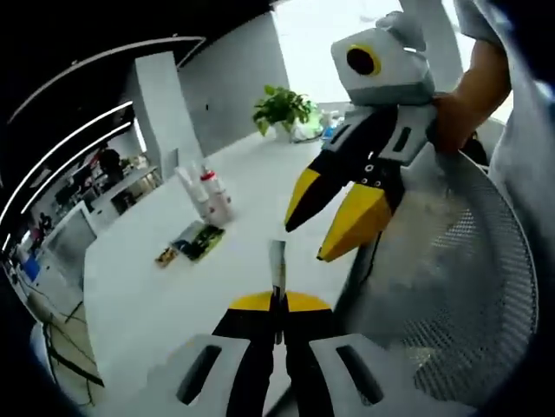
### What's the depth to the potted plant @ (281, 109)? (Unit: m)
approx. 1.004 m

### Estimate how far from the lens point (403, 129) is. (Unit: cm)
approx. 9.5 cm

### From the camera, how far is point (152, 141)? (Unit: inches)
approx. 88.6 in

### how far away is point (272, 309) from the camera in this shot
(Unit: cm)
approx. 8.3 cm

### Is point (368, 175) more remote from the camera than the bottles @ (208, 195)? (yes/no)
no

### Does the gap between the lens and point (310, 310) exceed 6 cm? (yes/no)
yes

